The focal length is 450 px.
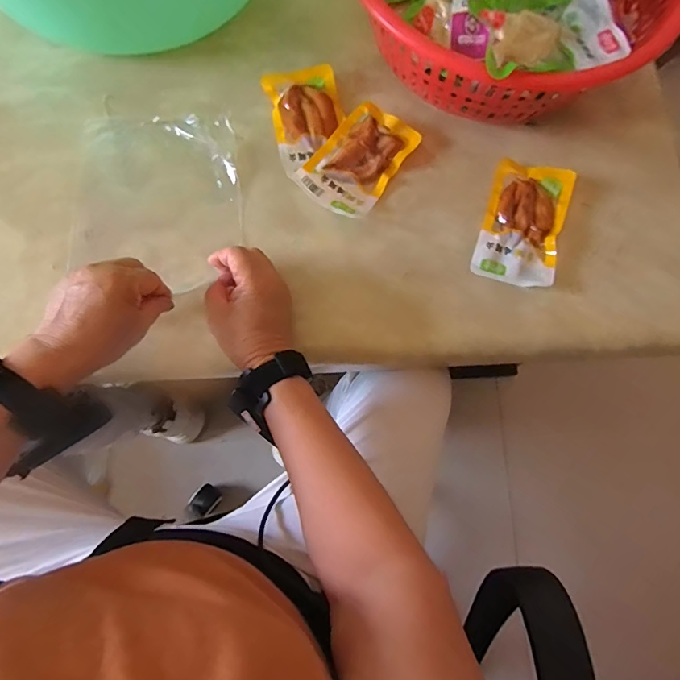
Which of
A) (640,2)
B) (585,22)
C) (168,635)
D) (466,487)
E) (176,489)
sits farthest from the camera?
(466,487)

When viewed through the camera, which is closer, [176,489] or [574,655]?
[574,655]

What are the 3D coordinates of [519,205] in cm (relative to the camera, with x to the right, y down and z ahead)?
(19.2, -14.4, 48.1)

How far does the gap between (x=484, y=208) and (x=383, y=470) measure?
0.303 m

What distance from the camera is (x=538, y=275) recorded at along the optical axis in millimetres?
463

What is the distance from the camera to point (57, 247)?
464 millimetres

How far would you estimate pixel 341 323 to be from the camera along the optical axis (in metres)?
0.454

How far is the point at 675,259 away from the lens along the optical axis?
0.482 meters

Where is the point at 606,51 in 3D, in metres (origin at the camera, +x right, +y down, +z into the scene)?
(0.243, -0.263, 0.410)

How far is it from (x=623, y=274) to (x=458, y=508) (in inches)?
28.12

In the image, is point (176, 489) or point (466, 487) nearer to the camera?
point (176, 489)

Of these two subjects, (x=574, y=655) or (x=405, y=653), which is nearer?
(x=405, y=653)

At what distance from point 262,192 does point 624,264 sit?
39.4cm

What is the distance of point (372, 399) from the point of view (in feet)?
1.627

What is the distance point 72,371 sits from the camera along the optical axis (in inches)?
13.24

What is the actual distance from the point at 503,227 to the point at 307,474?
1.065 ft

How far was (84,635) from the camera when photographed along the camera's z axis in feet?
0.703

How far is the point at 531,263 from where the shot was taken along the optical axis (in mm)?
468

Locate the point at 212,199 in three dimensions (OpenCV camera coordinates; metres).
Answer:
(-0.138, -0.152, 0.484)

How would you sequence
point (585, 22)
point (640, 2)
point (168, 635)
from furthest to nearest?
point (640, 2) → point (585, 22) → point (168, 635)

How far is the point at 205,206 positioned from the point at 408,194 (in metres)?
0.221

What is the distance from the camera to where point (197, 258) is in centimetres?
47.2

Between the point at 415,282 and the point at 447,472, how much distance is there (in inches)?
27.78
